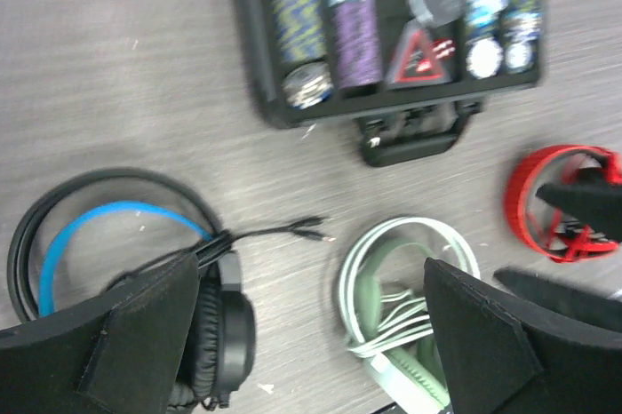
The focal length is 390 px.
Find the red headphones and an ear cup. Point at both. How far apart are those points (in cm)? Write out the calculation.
Red headphones: at (566, 242), depth ≈ 53.8 cm
Ear cup: at (204, 324), depth ≈ 30.8 cm
Difference in the image plane ≈ 44.6 cm
Depth difference = 53.8 − 30.8 = 23.0 cm
Total distance = √(difference in the image plane² + depth difference²) = √(44.6² + 23.0²) = 50.2 cm
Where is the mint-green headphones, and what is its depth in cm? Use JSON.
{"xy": [403, 369], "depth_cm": 41.3}
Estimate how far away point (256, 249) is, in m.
0.404
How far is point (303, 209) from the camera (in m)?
0.416
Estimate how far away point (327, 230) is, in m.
0.432
